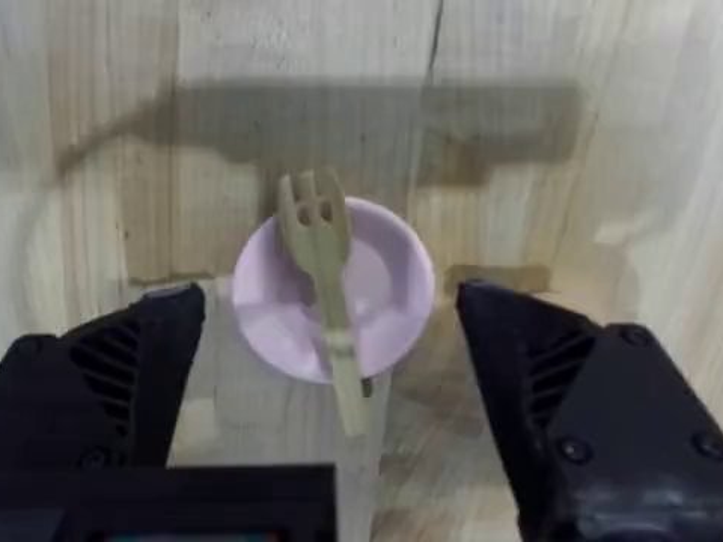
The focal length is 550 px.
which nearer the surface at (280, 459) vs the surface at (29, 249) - The surface at (29, 249).
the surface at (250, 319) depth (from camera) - 0.219 m.
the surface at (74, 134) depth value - 0.196 m.
